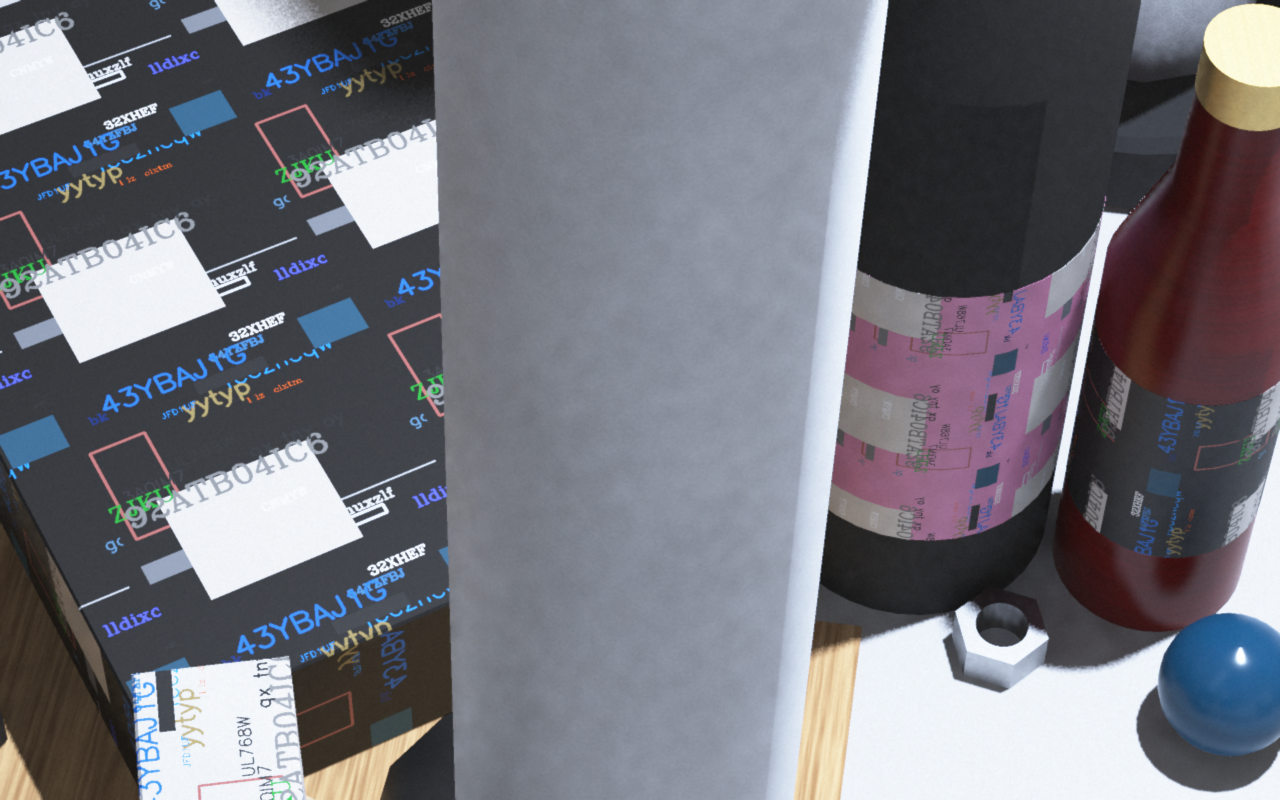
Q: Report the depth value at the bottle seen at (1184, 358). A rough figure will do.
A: 96 cm
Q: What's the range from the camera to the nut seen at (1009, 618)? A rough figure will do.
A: 106 cm
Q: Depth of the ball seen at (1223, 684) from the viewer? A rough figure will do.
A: 101 cm
